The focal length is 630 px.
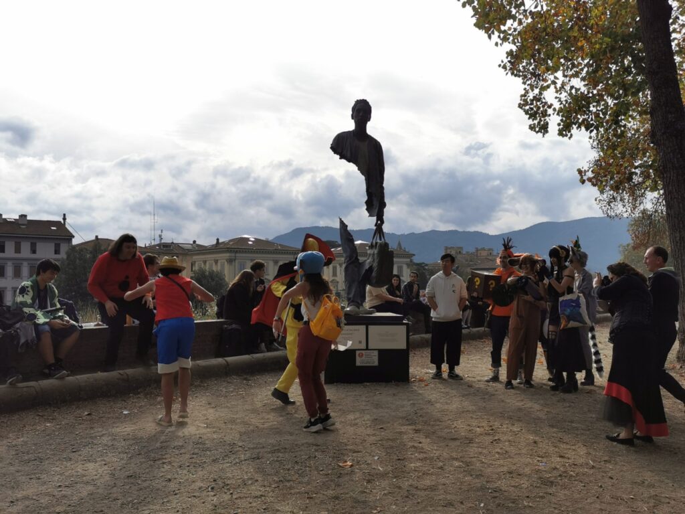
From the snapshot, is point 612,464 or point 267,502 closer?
point 267,502

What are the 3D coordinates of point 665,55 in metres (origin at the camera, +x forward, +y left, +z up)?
(10.11, -5.21, 3.24)

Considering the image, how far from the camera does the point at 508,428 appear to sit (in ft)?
19.8

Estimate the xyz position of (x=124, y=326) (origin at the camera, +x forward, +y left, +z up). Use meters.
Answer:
(8.27, 2.87, -0.92)

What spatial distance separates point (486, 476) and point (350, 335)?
4.08 meters

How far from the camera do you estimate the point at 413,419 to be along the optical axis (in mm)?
6387

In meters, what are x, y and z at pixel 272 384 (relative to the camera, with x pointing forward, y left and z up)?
(8.48, 0.94, -1.72)

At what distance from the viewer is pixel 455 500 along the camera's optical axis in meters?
4.20

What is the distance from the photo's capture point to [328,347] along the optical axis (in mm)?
5930

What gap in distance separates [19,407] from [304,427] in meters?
3.01

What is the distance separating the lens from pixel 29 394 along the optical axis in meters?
6.58

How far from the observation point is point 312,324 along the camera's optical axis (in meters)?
5.80

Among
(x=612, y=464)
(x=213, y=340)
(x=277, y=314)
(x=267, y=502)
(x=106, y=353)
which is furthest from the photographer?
(x=213, y=340)

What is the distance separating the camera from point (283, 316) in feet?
23.4

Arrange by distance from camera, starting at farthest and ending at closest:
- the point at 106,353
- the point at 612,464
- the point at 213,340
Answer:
the point at 213,340 > the point at 106,353 > the point at 612,464

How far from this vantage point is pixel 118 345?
7891mm

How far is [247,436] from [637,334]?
3.66 metres

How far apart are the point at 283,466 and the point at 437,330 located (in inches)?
179

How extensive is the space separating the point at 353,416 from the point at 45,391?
332 centimetres

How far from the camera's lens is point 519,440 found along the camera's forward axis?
5621 mm

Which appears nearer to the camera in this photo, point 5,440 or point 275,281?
point 5,440

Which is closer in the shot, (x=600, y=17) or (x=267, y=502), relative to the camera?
(x=267, y=502)

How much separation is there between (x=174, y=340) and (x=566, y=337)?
486cm
